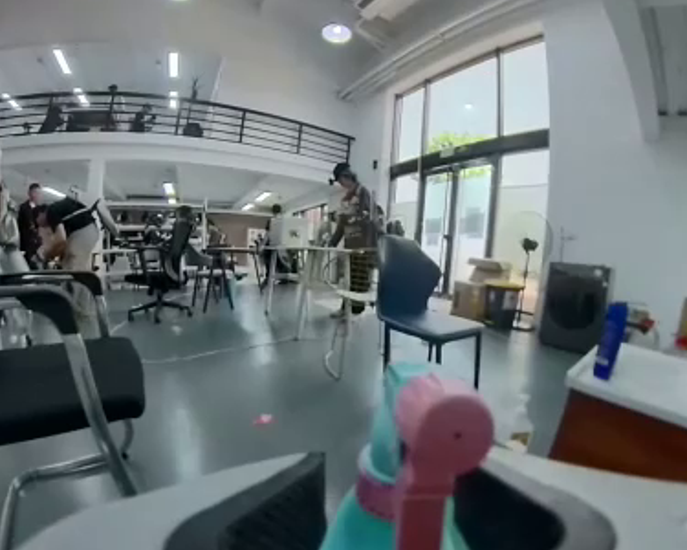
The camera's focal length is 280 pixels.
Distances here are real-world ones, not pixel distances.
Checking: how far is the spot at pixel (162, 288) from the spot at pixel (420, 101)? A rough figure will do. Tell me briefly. approx 17 feet
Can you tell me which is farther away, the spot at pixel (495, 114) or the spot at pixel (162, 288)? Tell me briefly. The spot at pixel (495, 114) is further.
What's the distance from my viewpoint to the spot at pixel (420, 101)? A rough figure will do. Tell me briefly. Looks like 16 feet.
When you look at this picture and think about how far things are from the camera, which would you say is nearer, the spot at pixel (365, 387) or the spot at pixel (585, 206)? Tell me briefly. The spot at pixel (365, 387) is nearer the lens.
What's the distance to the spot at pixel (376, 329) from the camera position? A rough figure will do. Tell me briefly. It's roughly 8 feet from the lens.
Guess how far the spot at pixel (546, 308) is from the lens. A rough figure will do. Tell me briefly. Somewhere near 7 feet.
